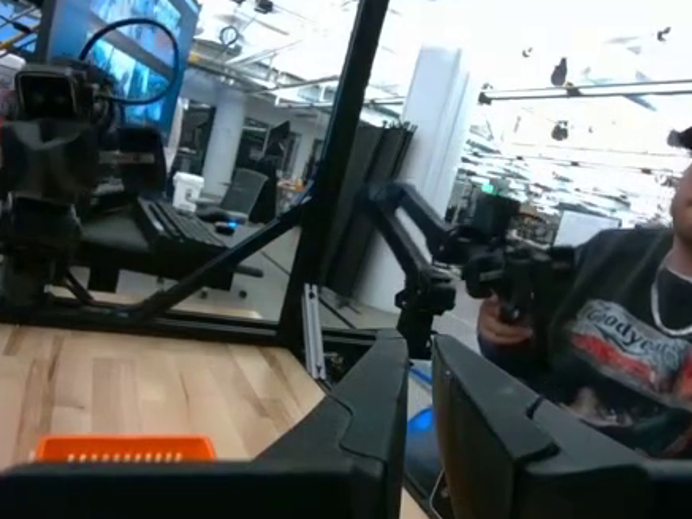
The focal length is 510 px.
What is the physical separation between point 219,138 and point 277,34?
40.89 inches

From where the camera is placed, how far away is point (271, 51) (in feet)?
13.68

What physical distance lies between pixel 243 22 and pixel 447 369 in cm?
449.7

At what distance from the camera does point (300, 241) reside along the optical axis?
69.0cm

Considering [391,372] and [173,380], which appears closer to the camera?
[391,372]

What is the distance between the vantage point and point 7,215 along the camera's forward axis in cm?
53.2

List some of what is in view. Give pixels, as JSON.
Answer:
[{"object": "person", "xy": [686, 340]}]

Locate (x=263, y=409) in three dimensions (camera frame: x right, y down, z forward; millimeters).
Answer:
(-83, 153, 526)

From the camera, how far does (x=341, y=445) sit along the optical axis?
0.06m

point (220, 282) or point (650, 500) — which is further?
point (220, 282)

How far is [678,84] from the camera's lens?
3.59 metres

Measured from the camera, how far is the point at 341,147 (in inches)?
26.12

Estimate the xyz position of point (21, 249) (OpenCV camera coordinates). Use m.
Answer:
(-0.342, -0.011, 0.557)

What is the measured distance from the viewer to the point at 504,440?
2.46 inches

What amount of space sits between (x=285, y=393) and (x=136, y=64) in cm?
68.6

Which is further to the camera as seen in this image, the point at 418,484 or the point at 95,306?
the point at 95,306

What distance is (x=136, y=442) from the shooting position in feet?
1.14

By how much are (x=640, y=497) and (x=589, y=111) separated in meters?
4.50
